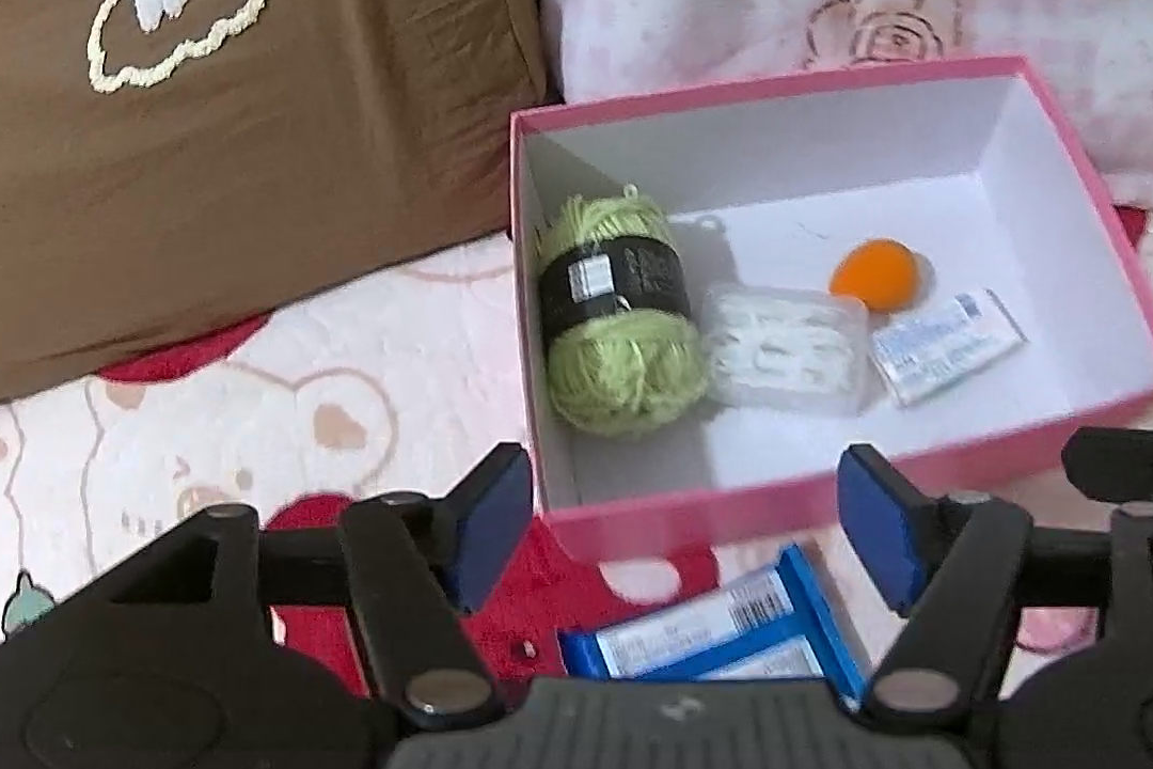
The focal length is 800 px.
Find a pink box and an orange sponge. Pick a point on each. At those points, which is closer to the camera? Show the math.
Pink box: pixel (1137, 299), depth ≈ 33.3 cm
Orange sponge: pixel (874, 269), depth ≈ 42.2 cm
Comparison: 33.3 < 42.2
Answer: pink box
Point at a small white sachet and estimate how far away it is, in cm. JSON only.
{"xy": [947, 346], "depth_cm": 41.1}
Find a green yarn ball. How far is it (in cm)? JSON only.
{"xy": [620, 320], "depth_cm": 36.3}
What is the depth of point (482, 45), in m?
0.410
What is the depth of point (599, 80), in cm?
44.3
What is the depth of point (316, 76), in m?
0.380
